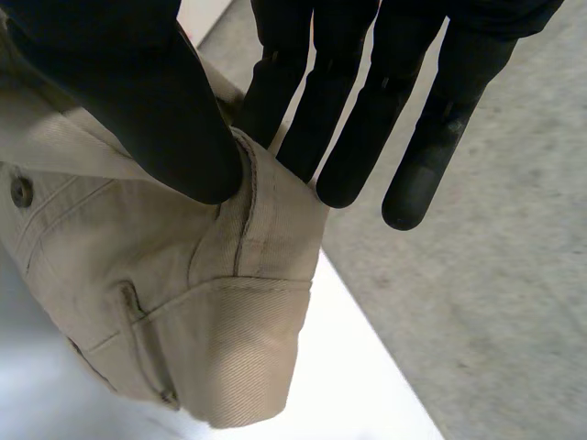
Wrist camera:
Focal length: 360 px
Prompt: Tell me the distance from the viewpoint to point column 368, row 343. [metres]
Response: 0.66m

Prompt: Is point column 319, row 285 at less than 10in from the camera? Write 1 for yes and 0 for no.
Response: 0

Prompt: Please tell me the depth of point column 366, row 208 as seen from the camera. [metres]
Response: 0.74m

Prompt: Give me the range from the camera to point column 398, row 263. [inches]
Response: 28in

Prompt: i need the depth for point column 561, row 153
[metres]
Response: 0.56m

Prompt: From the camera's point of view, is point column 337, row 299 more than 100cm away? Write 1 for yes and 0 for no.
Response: 0

